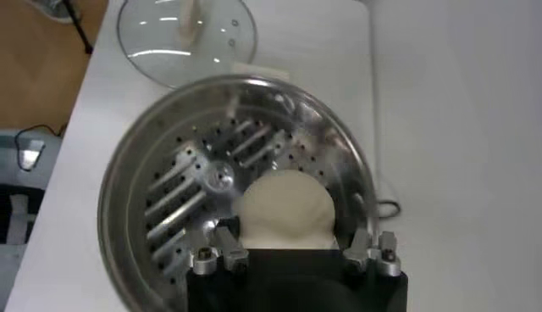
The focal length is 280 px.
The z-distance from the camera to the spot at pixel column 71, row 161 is 47.2 centimetres.
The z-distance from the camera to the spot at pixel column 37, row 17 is 132.0 centimetres.
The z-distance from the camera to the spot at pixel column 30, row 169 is 91.4 centimetres.
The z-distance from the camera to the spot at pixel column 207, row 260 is 14.6 centimetres.
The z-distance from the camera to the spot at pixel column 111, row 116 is 50.7 centimetres.
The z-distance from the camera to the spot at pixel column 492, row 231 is 58.5 centimetres.
